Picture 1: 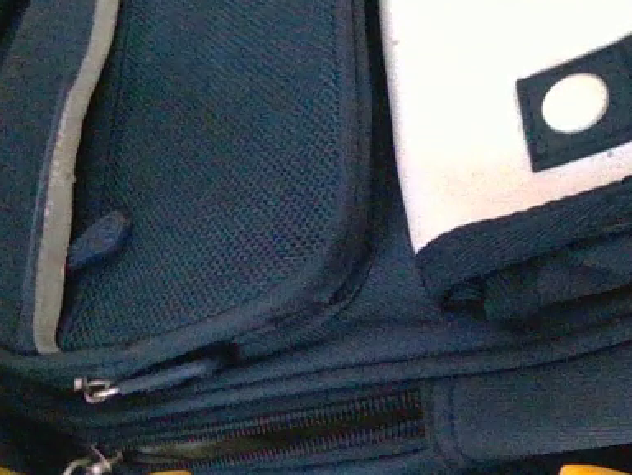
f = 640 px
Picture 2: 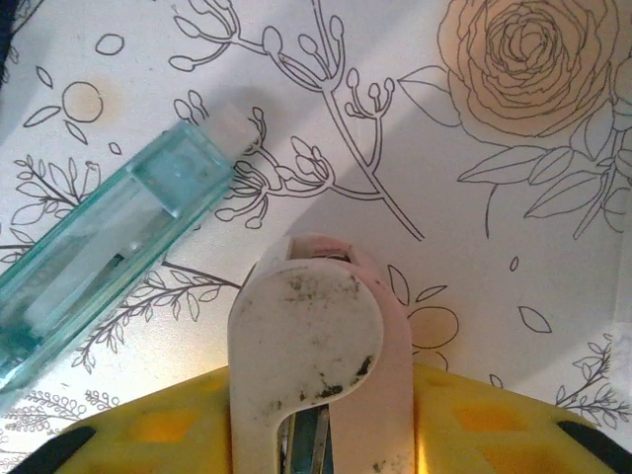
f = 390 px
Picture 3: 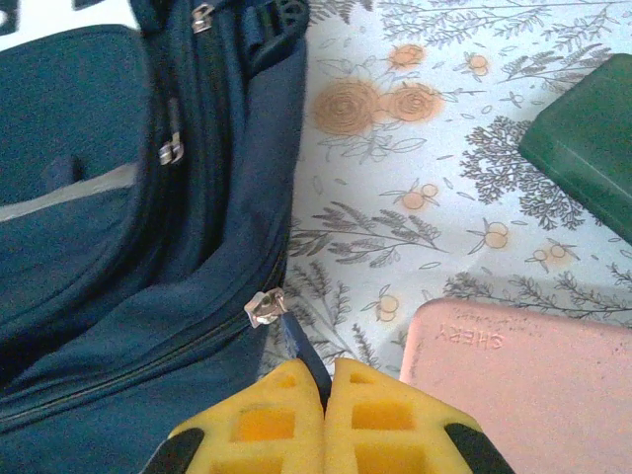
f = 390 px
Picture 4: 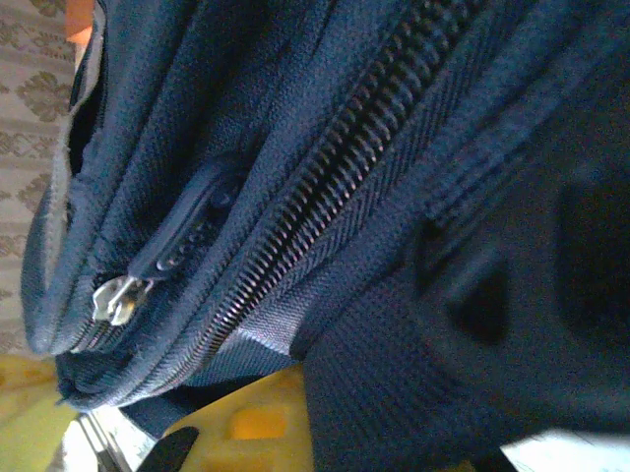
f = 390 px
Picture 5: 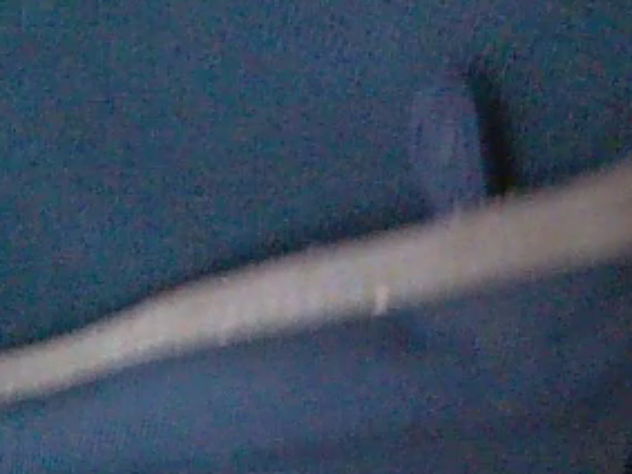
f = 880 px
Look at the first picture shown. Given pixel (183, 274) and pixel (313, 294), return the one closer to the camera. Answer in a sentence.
Of pixel (183, 274) and pixel (313, 294), the shallower in depth is pixel (313, 294).
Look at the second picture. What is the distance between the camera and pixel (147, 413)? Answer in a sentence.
The camera sees pixel (147, 413) at a depth of 0.07 meters.
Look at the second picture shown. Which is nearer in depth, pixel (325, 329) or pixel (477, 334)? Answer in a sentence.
Of pixel (325, 329) and pixel (477, 334), the shallower in depth is pixel (325, 329).
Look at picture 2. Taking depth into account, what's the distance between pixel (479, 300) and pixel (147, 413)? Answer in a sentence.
distance from pixel (479, 300) to pixel (147, 413) is roughly 0.07 meters
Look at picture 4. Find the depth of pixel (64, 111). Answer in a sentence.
From the lens, pixel (64, 111) is about 0.55 meters away.
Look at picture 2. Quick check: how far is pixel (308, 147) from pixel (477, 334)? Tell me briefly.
Straight-line distance, pixel (308, 147) to pixel (477, 334): 0.06 meters.
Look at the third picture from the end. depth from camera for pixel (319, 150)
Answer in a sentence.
In camera coordinates, pixel (319, 150) has a depth of 0.24 meters.
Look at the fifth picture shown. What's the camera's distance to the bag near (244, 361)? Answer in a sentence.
Relative to the camera, the bag near (244, 361) sits at a depth of 0.15 meters.
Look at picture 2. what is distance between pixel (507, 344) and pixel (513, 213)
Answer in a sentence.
In the real scene, pixel (507, 344) and pixel (513, 213) are separated by 0.03 meters, point to point.
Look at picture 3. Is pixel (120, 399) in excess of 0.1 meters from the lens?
yes
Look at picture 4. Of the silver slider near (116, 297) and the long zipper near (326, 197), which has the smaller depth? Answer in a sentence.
Looking at the silver slider near (116, 297) and the long zipper near (326, 197), what sits nearer the lens is the long zipper.
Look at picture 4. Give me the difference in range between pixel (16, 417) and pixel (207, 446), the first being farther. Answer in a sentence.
Behind pixel (207, 446), at a greater camera distance, sits pixel (16, 417), by 0.08 meters.
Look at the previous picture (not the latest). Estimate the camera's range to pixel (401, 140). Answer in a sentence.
From the lens, pixel (401, 140) is about 0.07 meters away.
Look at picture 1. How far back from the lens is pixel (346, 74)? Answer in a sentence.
From where the picture was taken, pixel (346, 74) is about 0.17 meters away.
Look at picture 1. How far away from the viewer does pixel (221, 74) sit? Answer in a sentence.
Pixel (221, 74) has a depth from the camera of 0.20 meters.
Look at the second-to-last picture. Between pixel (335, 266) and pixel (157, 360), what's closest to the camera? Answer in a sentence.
Weighing pixel (335, 266) against pixel (157, 360) for camera distance, the nearer is pixel (335, 266).
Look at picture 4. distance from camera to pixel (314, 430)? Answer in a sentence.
Seen from the camera, pixel (314, 430) lies at a depth of 0.06 meters.
